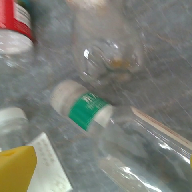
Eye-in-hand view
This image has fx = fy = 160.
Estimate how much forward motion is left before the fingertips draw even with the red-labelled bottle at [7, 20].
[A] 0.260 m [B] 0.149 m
B
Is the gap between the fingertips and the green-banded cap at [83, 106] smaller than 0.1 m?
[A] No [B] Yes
B
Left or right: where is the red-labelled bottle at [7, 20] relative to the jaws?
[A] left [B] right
A
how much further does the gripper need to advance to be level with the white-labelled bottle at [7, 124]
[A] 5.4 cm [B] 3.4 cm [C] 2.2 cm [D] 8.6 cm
D
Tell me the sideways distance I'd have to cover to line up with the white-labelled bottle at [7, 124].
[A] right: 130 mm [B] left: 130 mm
B
